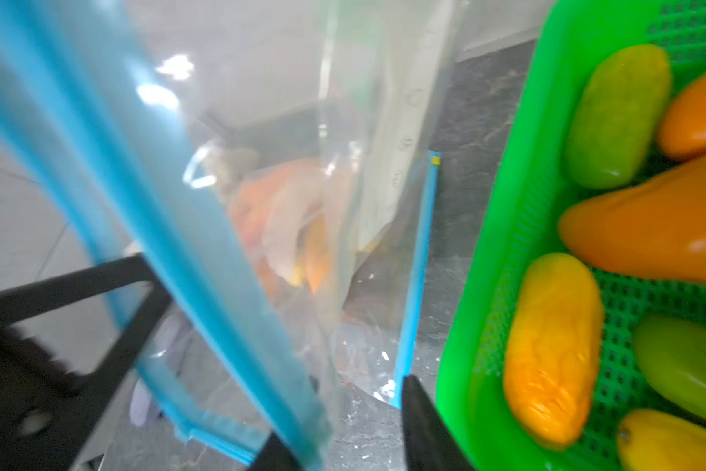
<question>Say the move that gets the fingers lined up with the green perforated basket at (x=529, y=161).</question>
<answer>right 11.7 cm, up 4.9 cm</answer>
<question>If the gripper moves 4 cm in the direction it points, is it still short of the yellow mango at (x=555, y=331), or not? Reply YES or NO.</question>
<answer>YES</answer>
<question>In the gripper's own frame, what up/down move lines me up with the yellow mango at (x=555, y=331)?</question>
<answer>down 4.1 cm</answer>
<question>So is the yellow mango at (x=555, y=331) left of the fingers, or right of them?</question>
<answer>right</answer>
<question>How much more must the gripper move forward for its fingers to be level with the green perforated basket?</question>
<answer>12.7 cm</answer>
